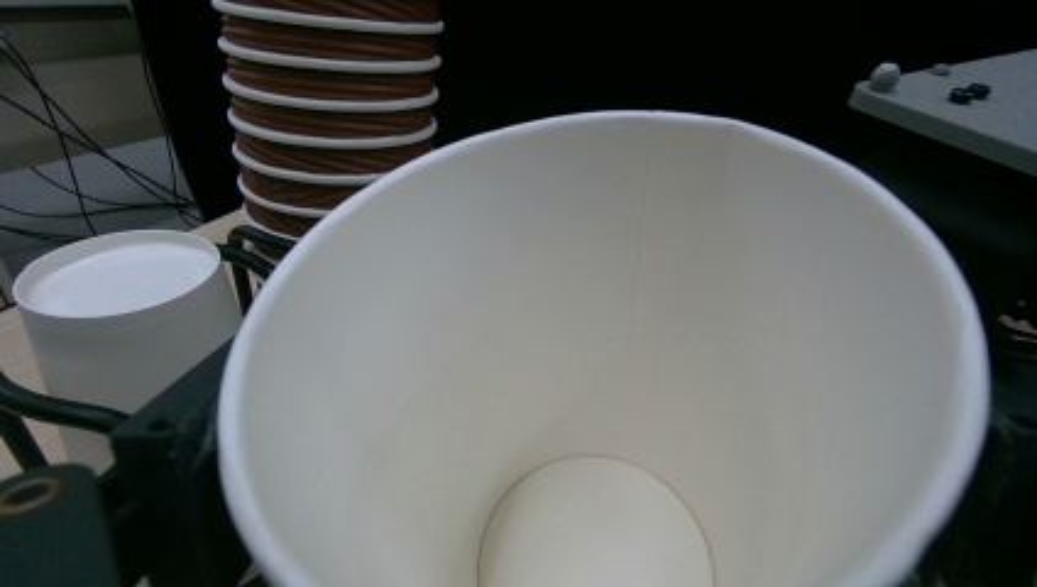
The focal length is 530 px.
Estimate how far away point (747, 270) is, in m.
0.092
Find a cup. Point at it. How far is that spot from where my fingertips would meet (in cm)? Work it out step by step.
Where the fingertips would meet: pixel (563, 329), depth ≈ 11.4 cm
Cup: pixel (612, 368), depth ≈ 12.5 cm
Forward = object depth - fingertip depth = 12.5 - 11.4 = 1.1 cm
Right of the fingertips ≈ 1.3 cm
Down from the fingertips ≈ 1.0 cm
Distance = √(forward² + right² + down²) = √(1.1² + 1.3² + 1.0²) = 2.0 cm
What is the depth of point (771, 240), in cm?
8.7
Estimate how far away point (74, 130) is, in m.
1.304
